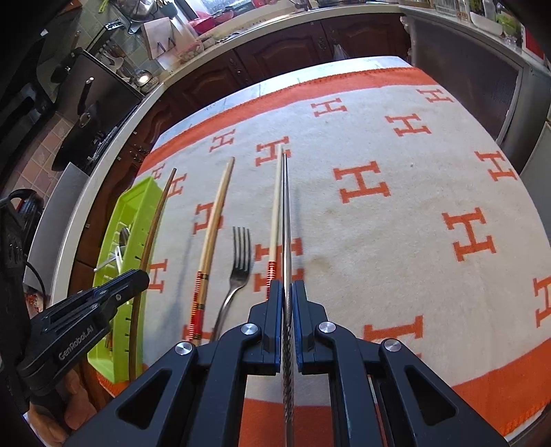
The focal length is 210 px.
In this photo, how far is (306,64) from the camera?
0.675 metres

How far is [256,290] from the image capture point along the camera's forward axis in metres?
0.181

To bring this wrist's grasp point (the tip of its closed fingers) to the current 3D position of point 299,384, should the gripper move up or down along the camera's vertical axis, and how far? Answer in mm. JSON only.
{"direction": "down", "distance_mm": 77}

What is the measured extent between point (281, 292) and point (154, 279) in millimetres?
219

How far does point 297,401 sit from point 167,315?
0.556 feet

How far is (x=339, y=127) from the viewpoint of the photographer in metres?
0.233

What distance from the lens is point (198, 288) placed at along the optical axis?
199 mm

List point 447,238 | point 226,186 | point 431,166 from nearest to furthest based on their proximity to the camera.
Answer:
point 447,238 → point 431,166 → point 226,186

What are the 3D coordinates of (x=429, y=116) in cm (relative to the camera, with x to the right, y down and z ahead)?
(18.7, -15.5, 19.3)

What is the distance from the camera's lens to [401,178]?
175 millimetres

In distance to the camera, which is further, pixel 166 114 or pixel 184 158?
pixel 166 114

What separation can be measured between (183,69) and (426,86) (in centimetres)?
91.4

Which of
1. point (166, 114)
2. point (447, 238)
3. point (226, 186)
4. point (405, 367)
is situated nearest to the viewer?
point (405, 367)

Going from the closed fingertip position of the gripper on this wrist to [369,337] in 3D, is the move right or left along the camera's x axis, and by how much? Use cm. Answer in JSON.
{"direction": "right", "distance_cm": 6.0}

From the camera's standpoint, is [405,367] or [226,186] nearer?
[405,367]

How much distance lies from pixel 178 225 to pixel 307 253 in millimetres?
184

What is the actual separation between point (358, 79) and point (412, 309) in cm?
35.9

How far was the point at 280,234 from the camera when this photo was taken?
0.196 meters

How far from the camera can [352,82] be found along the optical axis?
27.4 cm

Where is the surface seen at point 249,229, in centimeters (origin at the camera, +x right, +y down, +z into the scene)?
(-3.6, -0.6, 21.2)

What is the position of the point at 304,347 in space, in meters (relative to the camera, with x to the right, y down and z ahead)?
(0.007, 0.041, 0.069)

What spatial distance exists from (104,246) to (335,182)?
36.9cm

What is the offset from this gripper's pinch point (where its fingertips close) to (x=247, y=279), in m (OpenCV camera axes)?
(-0.036, 0.003, 0.058)

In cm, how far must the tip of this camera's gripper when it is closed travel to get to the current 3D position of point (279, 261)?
5.7

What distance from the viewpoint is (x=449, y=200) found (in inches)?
5.84

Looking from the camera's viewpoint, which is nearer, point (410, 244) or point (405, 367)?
point (405, 367)

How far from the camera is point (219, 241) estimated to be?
22.0 cm
